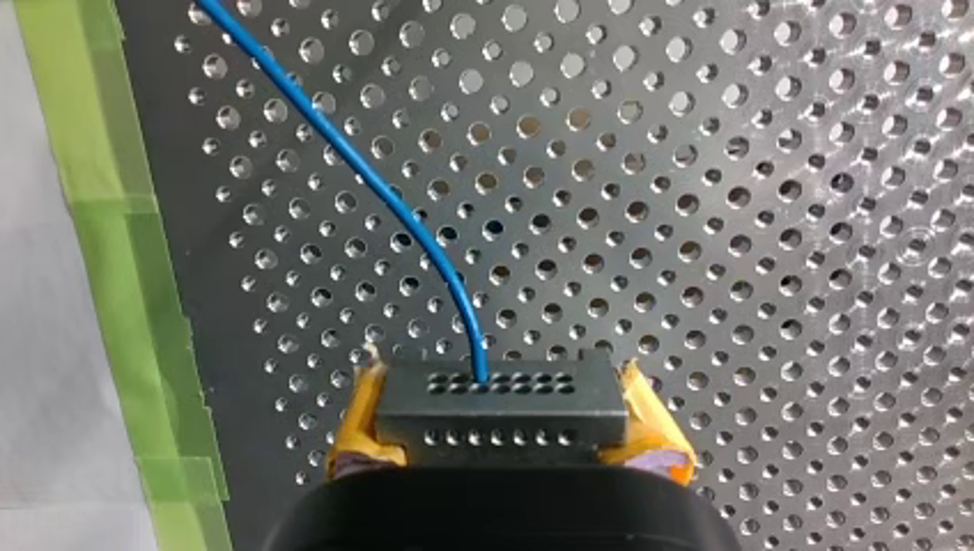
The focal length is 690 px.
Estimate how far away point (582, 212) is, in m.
0.294
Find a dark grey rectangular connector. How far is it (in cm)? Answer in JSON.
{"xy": [536, 418], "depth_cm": 11.8}
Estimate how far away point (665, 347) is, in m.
0.306
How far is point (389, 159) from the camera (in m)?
0.284
